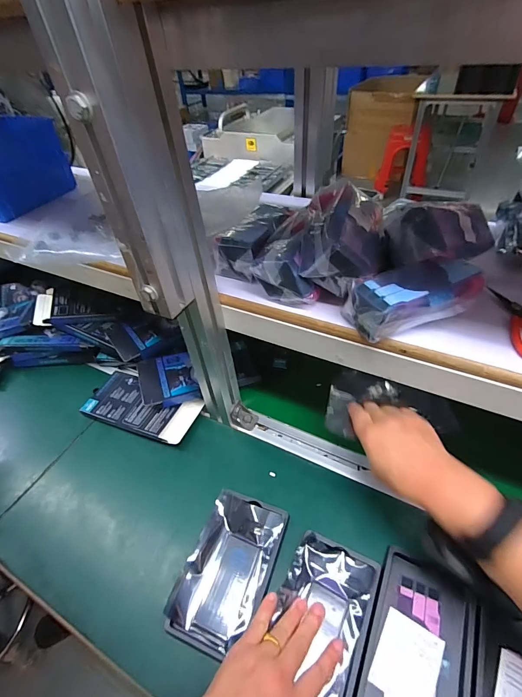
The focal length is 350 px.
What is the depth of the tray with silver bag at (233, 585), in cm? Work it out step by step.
Edge pixels: (262, 502), (191, 647)
True size ≈ 19.0 cm
Size in pixels = √((262 - 191)² + (647 - 502)²) = 161 px
Depth = focal length × true size / size in pixels = 350 × 19.0 / 161 = 41.3 cm
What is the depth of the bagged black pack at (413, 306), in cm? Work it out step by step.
Edge pixels: (344, 318), (481, 271)
True size ≈ 14.2 cm
Size in pixels = √((481 - 344)² + (318 - 271)²) = 145 px
Depth = focal length × true size / size in pixels = 350 × 14.2 / 145 = 34.3 cm
